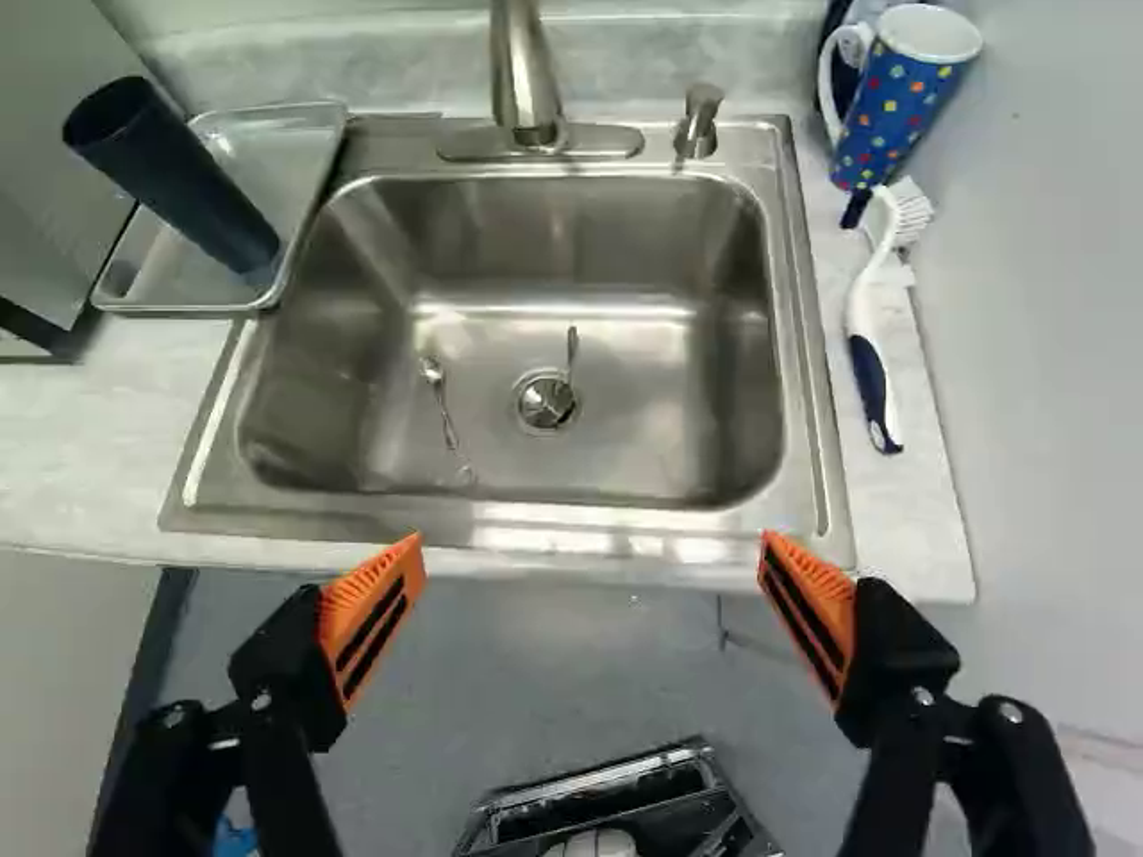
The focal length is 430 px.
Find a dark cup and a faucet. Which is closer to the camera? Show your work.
Dark cup: at (125, 129), depth ≈ 32.7 cm
Faucet: at (506, 143), depth ≈ 52.2 cm
Depths: 32.7 < 52.2
Closer: dark cup
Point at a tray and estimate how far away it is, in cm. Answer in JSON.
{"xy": [275, 150], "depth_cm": 55.9}
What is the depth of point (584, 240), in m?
0.595
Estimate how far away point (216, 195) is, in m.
0.419
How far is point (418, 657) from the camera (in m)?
1.127
